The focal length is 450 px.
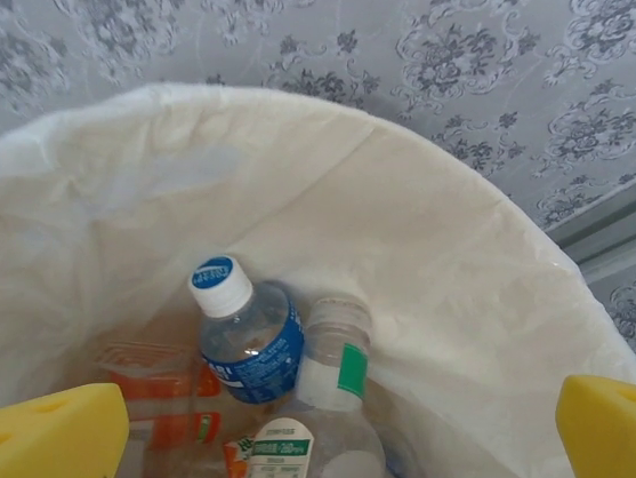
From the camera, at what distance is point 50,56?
268 millimetres

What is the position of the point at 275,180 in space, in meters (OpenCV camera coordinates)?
(-0.018, -0.026, 0.197)

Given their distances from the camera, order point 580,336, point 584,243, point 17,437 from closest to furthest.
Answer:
point 17,437, point 580,336, point 584,243

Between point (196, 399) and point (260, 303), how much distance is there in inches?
4.20

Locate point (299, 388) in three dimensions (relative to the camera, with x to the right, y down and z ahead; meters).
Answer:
(-0.010, 0.079, 0.238)

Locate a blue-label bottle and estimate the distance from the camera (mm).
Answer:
(247, 340), 256 mm

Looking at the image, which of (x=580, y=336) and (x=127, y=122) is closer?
(x=127, y=122)

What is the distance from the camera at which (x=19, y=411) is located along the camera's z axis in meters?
0.080

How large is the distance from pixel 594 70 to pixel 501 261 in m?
0.131

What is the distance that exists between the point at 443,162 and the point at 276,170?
0.239ft

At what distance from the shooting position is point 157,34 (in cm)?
24.9

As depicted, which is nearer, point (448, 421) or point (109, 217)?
point (109, 217)

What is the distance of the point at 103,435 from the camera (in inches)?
3.48

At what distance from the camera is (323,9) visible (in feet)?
0.746

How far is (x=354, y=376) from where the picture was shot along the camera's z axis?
0.247m

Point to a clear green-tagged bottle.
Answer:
(333, 396)

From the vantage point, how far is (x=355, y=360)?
10.00 inches

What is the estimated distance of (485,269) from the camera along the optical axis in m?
0.215

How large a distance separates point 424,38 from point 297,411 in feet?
0.676
